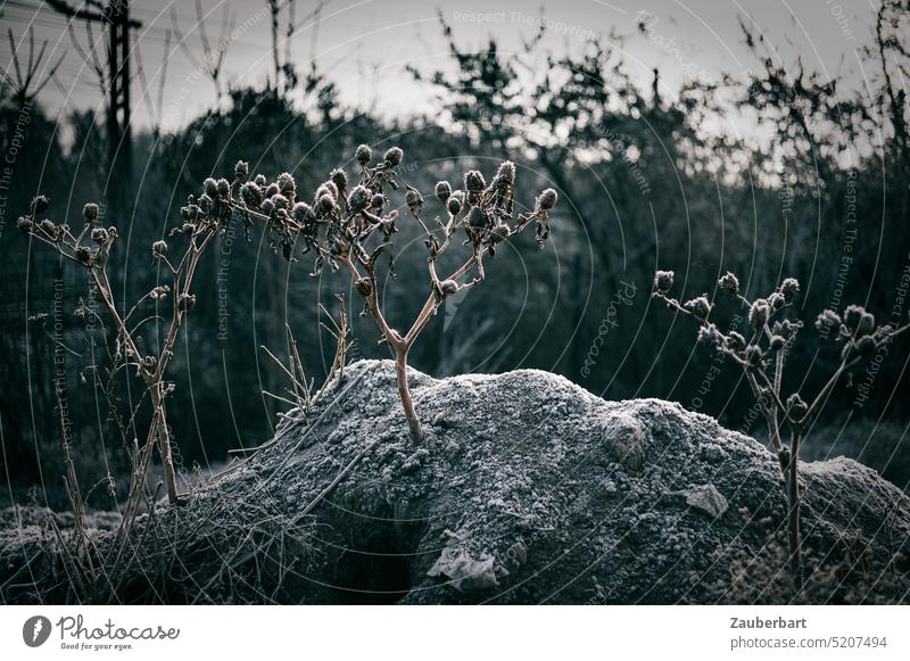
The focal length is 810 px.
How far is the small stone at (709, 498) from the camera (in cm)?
318.2
